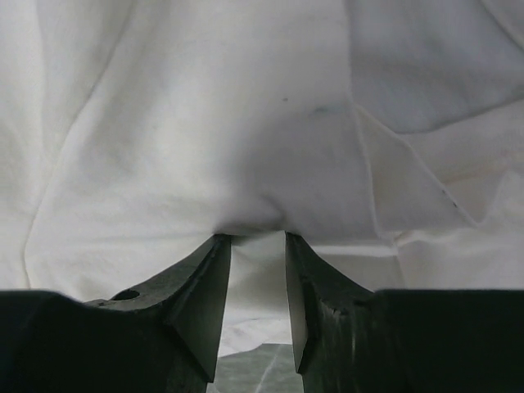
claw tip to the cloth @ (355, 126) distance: 2.6 inches
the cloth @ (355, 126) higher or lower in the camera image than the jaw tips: higher
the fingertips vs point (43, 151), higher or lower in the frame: lower
